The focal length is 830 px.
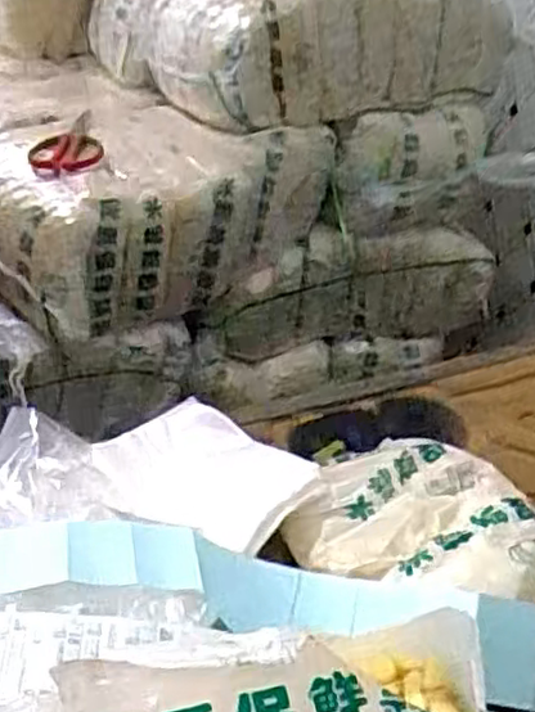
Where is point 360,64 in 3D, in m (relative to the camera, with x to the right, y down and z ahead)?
(0.129, -0.416, 1.243)

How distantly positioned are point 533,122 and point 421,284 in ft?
1.253

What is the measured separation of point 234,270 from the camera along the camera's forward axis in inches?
49.11

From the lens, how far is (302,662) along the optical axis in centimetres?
40.6

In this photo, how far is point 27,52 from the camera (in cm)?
161.4

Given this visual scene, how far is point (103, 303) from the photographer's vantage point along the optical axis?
1.128 m

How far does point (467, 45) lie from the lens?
1347 mm

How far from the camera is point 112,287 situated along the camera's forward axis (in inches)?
43.56

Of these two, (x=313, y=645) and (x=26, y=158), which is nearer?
(x=313, y=645)

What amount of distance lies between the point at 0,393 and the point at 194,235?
33.7 centimetres

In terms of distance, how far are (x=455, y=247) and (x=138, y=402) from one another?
1.941 feet

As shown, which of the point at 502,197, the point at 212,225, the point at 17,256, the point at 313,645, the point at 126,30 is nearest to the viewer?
the point at 313,645

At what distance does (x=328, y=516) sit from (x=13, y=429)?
28.9 cm

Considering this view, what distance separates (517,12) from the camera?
5.096ft

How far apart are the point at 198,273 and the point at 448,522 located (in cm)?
59.7

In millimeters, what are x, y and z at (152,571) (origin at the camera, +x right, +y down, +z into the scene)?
(-89, 166, 627)

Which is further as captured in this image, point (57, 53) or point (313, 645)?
point (57, 53)

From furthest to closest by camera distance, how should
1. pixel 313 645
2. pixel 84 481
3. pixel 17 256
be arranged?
pixel 17 256 → pixel 84 481 → pixel 313 645

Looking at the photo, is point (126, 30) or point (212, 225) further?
point (126, 30)

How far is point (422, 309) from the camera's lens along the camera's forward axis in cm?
149.8

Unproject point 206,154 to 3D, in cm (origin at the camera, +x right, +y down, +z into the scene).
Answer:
(-9.1, -29.1, 122.3)

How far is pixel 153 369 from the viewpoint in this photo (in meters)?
1.223

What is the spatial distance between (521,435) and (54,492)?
21.07 inches
